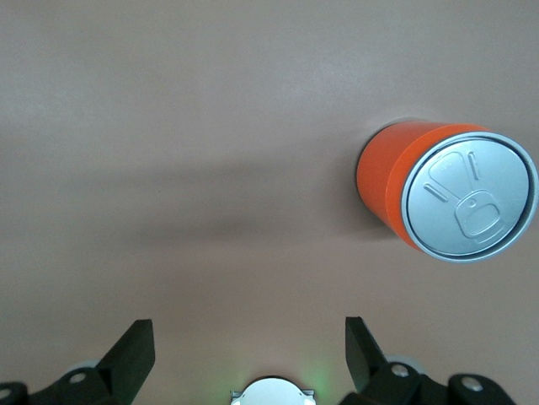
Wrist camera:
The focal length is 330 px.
Prompt: Need the left-right offset of the grey pull-tab lid wrt the fingertips. Measure in cm. Use a full sentence.
Response: The lateral move that lines the hand up with the grey pull-tab lid is 25.3 cm to the right.

Prompt: Does the TCP fall short of the grey pull-tab lid after 10 cm along its heading? Write 1 for yes and 0 for no.
Response: 1

Prompt: For the grey pull-tab lid, give the up-or-down offset from the gripper's boresight in the wrist image. Measure in cm. Use a full sentence.
Response: Aligning the fingers with the grey pull-tab lid, as seen in the wrist camera, takes a vertical move of 3.5 cm up.

